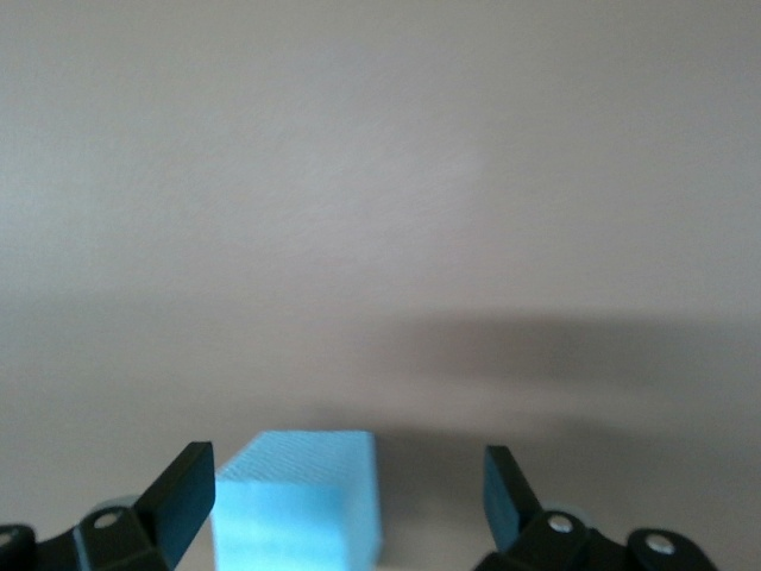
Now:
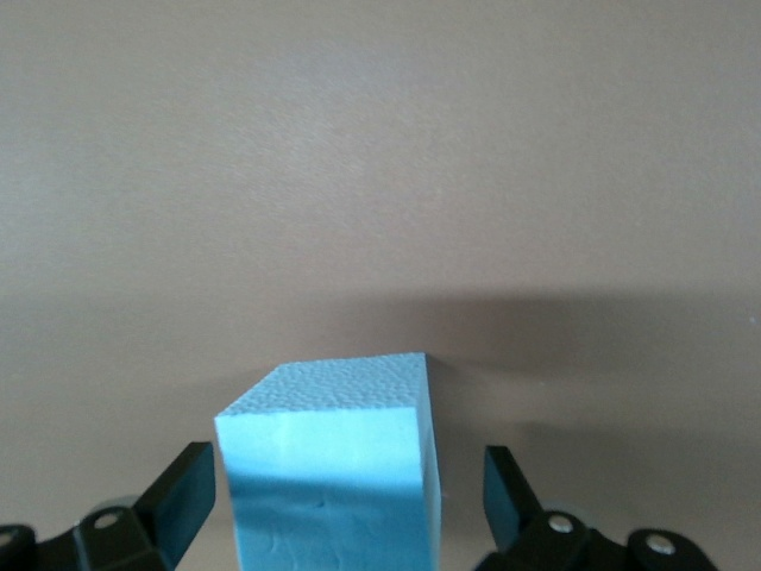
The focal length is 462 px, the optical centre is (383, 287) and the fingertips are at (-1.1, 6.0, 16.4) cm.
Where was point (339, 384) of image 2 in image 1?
[300, 459]
